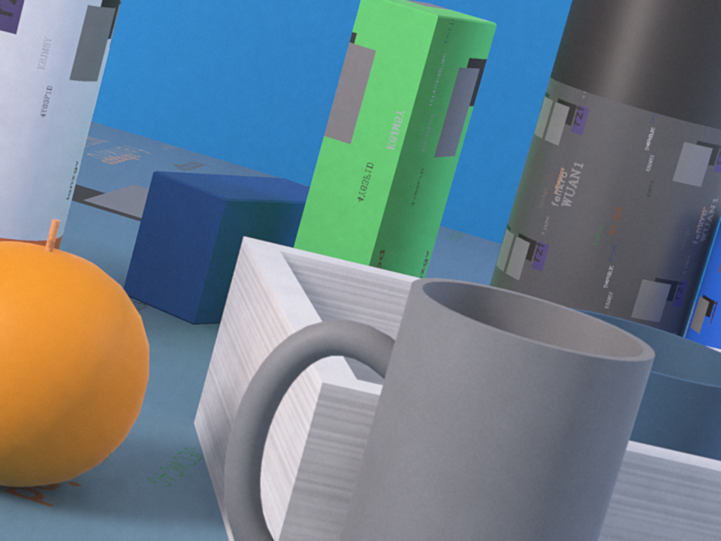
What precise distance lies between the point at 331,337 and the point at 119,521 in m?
0.140

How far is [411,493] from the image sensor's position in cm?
52.6

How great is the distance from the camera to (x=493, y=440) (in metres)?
0.517

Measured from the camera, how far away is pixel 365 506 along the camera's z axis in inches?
21.24

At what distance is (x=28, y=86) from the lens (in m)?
0.815

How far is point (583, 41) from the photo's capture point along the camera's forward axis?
86.8 centimetres

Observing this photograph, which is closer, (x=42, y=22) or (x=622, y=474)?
(x=622, y=474)

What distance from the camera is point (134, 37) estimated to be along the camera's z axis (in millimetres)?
1486

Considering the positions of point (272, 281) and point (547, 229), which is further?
point (547, 229)

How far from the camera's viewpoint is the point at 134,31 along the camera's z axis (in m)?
1.485

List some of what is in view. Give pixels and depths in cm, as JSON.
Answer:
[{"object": "box", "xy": [395, 134], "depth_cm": 89.5}]

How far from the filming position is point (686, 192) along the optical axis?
33.96 inches

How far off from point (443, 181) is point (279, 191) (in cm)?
8.6

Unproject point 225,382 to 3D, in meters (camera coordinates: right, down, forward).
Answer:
(-0.048, 0.040, 0.741)

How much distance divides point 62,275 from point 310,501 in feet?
0.365

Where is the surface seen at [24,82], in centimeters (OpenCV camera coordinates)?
(-13.2, -7.4, 81.3)

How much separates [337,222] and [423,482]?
15.40 inches

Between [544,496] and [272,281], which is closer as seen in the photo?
[544,496]
